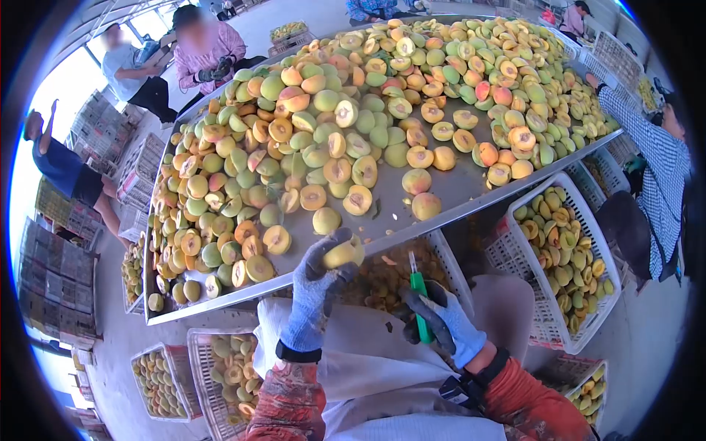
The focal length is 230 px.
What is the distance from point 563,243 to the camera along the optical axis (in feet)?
1.513

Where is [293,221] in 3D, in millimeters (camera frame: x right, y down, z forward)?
(-151, -11, 532)

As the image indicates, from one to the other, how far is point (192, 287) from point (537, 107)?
112.6 cm

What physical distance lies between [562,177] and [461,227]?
473 mm

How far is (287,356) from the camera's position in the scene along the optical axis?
262 millimetres

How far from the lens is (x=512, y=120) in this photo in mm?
414

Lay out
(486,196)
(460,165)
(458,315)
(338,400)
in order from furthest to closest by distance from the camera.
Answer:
(460,165)
(486,196)
(338,400)
(458,315)

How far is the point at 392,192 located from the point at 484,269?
564mm

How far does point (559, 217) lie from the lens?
504 millimetres

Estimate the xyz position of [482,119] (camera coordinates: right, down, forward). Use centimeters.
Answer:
(38.5, -32.4, 55.1)

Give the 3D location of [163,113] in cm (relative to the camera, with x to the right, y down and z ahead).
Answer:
(-213.1, -125.7, 157.2)

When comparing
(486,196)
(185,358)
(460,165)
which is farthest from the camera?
(185,358)

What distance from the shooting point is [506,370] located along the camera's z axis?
0.214m

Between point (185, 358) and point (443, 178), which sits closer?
point (443, 178)

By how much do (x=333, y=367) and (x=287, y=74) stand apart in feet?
2.148

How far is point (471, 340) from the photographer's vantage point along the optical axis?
9.59 inches

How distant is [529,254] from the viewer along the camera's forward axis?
0.489 metres

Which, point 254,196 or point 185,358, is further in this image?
point 185,358

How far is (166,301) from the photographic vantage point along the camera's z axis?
52.1 centimetres

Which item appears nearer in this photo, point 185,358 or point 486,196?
point 486,196

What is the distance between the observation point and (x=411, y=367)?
0.350m

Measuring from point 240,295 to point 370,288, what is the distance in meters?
0.369

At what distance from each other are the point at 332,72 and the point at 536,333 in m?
1.056
